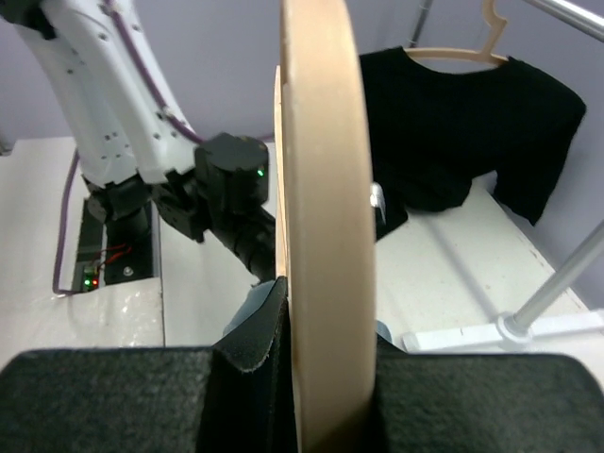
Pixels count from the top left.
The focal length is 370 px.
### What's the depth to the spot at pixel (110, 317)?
Somewhere near 52.6 cm.

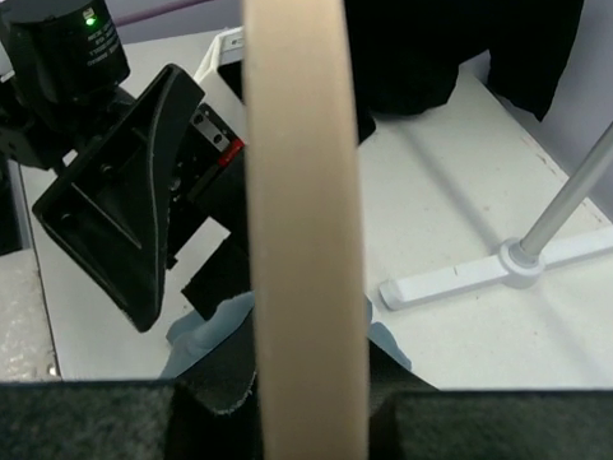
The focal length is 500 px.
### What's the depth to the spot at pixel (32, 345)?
Somewhere near 48.3 cm.

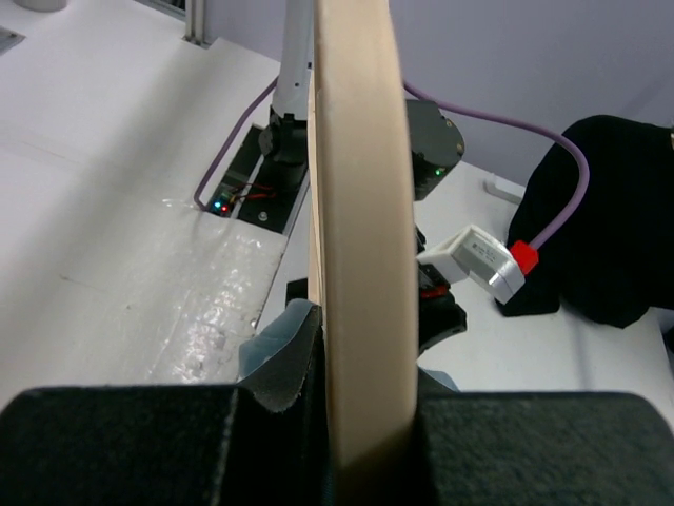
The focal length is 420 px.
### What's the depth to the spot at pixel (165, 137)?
Somewhere near 64.0 cm.

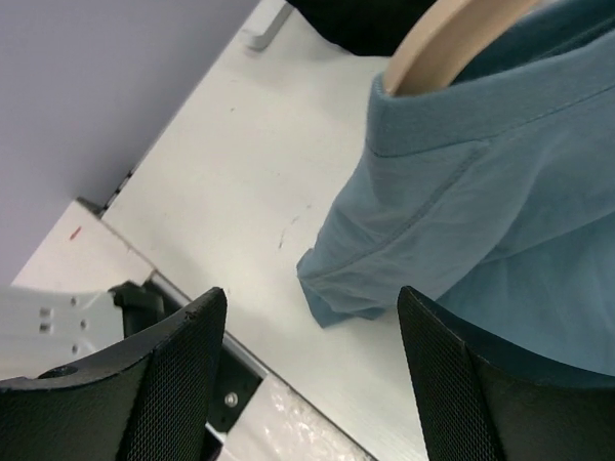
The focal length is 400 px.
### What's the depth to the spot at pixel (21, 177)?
Somewhere near 51.6 cm.

